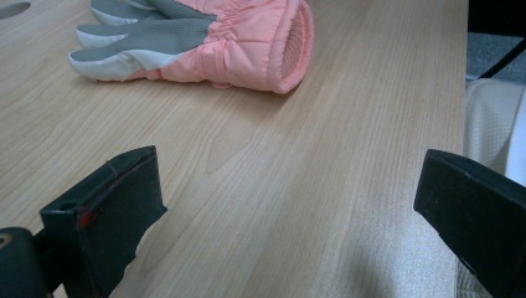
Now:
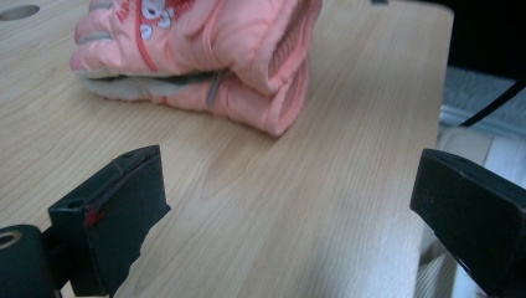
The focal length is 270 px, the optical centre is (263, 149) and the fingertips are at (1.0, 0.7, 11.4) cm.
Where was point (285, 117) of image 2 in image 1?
[292, 77]
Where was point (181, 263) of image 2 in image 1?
[189, 240]
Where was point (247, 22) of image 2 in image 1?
out of view
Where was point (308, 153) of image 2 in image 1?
[320, 114]
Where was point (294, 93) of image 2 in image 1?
[299, 53]
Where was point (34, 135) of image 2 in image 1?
[29, 126]
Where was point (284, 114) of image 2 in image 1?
[290, 74]
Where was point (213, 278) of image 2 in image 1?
[225, 256]
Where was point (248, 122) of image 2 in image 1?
[252, 86]
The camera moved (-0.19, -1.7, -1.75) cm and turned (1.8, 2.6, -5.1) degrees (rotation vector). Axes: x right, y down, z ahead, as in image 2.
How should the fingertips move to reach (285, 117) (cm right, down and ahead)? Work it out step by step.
Match in image 1: (292, 77)
Lens distortion: small
Corrected for the turn = (292, 77) rotated by (-1.8, -2.6, 5.1) degrees = (285, 89)
Shift in y = 89 - 117 = -28 px
Pixels from centre = 89 - 149 = -60 px
Depth = (focal length * move down - pixels from centre * move ahead) / shift = (270 * (-1.7) - (-60) * (-1.75)) / (-28) = (-459 - 105) / (-28) = -564 / (-28) = 20.1 cm
Right of the camera = (x - centre x) * depth / focal length = (285 - 263) * 20.1 / 270 = 1.6 cm
Down from the camera = (y - centre y) * depth / focal length = (117 - 149) * 20.1 / 270 = -2.4 cm
Offset = (right, down, depth) - fingertips = (1.6, -2.4, 20.1) - (1.0, 0.7, 11.4) = (0.6, -3.1, 8.7) cm
Is that point where the fingertips would close? no
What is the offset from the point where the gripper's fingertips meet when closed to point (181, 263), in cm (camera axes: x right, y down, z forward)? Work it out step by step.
Match in image 1: (189, 240)
Lens distortion: small
Corrected for the turn = (189, 240) rotated by (-1.8, -2.6, 5.1) degrees = (166, 243)
Shift in y = 243 - 263 = -20 px
Pixels from centre = 243 - 149 = 94 px
Depth = (focal length * move down - pixels from centre * move ahead) / shift = (270 * (-1.7) - 94 * (-1.75)) / (-20) = (-459 - (-164.5)) / (-20) = -294.5 / (-20) = 14.7 cm
Right of the camera = (x - centre x) * depth / focal length = (181 - 263) * 14.7 / 270 = -4.5 cm
Down from the camera = (y - centre y) * depth / focal length = (263 - 149) * 14.7 / 270 = 6.2 cm
Offset = (right, down, depth) - fingertips = (-4.5, 6.2, 14.7) - (1.0, 0.7, 11.4) = (-5.5, 5.5, 3.3) cm
Is that point where the fingertips would close? no
